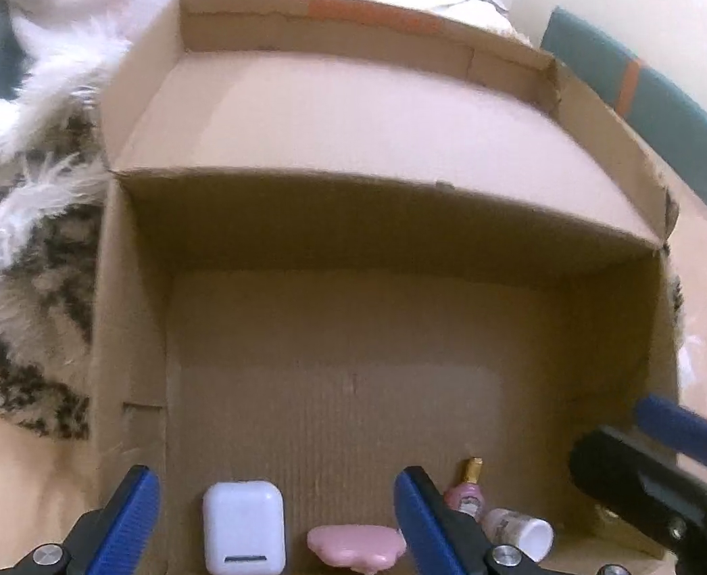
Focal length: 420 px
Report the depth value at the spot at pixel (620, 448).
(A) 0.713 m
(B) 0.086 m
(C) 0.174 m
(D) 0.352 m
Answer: (B) 0.086 m
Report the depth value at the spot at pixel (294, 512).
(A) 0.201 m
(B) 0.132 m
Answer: (A) 0.201 m
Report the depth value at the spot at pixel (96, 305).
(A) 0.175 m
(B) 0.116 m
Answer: (B) 0.116 m
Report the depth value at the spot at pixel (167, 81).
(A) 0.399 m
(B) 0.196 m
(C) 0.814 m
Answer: (B) 0.196 m
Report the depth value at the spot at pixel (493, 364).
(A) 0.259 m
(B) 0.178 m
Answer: (A) 0.259 m
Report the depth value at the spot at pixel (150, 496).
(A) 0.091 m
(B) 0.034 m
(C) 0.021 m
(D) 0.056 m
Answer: (A) 0.091 m
